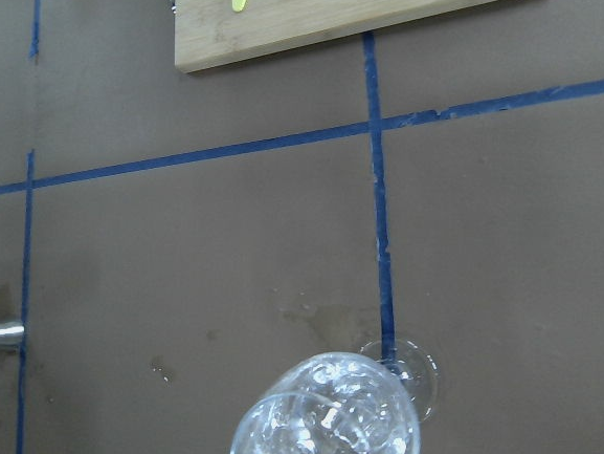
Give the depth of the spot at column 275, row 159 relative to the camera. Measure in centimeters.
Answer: 43 cm.
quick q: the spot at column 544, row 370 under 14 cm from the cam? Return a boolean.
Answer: False
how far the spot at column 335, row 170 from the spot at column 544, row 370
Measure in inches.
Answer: 9 in.
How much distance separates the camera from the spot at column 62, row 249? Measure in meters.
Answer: 0.52 m.
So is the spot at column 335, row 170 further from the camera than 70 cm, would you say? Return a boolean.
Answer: False
